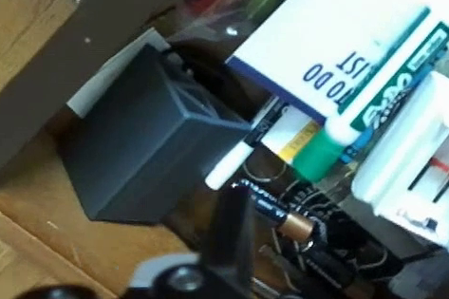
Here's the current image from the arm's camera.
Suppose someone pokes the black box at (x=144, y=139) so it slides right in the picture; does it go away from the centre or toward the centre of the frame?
Toward the centre
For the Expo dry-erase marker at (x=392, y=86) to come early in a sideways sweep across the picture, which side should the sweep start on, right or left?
Right
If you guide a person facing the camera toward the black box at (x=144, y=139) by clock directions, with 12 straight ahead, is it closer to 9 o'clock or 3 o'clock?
3 o'clock
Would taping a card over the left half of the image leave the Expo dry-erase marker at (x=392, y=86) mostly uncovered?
Yes
